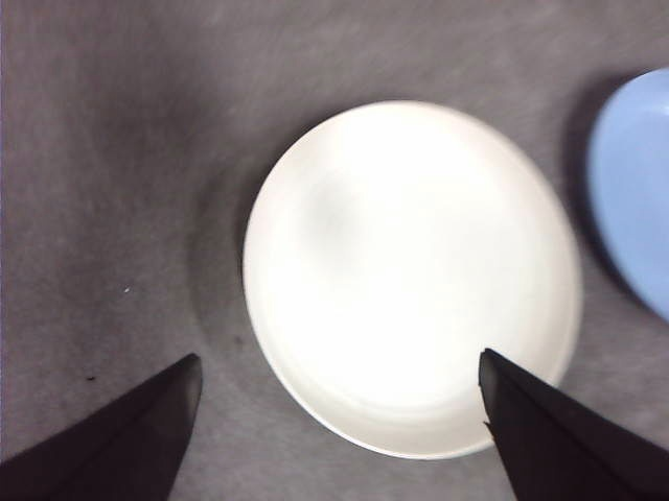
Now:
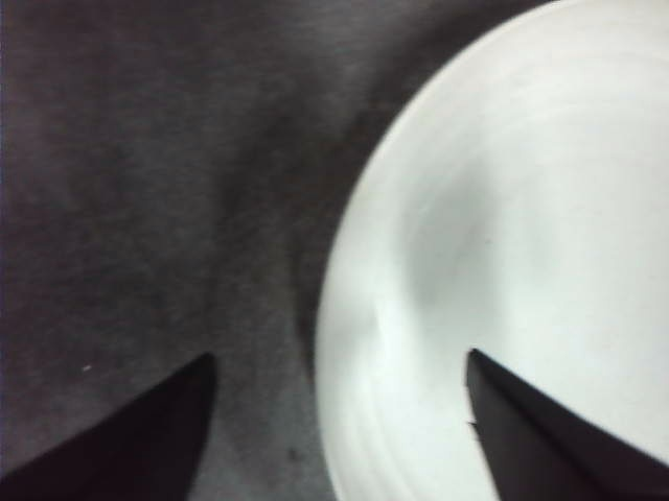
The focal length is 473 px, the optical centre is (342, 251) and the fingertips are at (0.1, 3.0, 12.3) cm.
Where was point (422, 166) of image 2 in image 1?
[295, 184]
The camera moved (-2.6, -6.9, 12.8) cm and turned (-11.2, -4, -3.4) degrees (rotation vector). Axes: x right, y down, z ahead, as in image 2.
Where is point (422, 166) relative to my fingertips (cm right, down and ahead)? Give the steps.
In image 1: (295, 184)
Lens distortion: small
Without the rotation = (295, 184) rotated by (11.2, 4, 3.4) degrees = (334, 84)
Disparity in x = 334 - 422 = -88 px
Pixels from centre = 334 - 342 = -8 px
Depth = (focal length * move right - pixels from centre * move ahead) / disparity = (473 * (-2.6) - (-8) * 12.8) / (-88) = (-1229.8 - (-102.4)) / (-88) = -1127.4 / (-88) = 12.8 cm
Right of the camera = (x - centre x) * depth / focal length = (422 - 342) * 12.8 / 473 = 2.2 cm
Down from the camera = (y - centre y) * depth / focal length = (166 - 251) * 12.8 / 473 = -2.3 cm
From the fingertips = (right, down, depth) - fingertips = (2.2, -2.3, 12.8) - (0.1, 3.0, 12.3) = (2.1, -5.3, 0.5) cm
Is that point where the fingertips would close? no
